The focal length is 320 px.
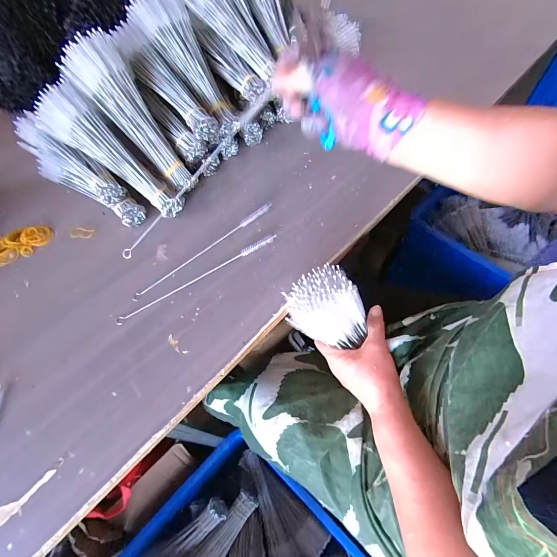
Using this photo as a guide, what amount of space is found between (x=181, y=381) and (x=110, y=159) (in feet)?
1.094

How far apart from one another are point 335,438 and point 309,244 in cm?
25.3

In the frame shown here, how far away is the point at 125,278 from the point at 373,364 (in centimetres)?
33.5

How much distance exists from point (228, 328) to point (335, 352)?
0.133m

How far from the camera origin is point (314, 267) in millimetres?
425

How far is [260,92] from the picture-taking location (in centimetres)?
50.5

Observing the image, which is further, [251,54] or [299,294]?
[251,54]

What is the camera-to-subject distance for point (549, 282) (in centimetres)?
20.9

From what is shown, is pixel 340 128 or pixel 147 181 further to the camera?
pixel 147 181

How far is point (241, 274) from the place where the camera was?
0.425 m

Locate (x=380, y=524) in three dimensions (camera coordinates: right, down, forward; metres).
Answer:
(0.110, 0.267, 0.343)

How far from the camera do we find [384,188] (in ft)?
1.593

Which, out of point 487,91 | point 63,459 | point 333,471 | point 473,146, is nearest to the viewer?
point 473,146

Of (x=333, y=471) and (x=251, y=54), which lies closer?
(x=333, y=471)

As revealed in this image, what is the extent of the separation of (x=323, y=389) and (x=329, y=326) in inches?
5.36

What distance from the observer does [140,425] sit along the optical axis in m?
0.333

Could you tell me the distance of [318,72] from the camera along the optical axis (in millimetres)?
271

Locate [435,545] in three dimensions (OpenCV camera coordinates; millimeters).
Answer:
(121, 206, 244)

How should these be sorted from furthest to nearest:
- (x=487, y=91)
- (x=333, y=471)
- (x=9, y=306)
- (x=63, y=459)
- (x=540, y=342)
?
(x=487, y=91), (x=9, y=306), (x=333, y=471), (x=63, y=459), (x=540, y=342)

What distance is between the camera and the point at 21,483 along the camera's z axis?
0.311 m

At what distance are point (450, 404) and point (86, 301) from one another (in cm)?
43.2

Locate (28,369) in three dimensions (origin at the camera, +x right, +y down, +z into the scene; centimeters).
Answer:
(-29.4, 10.7, 37.1)

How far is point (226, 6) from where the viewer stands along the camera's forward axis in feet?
1.686
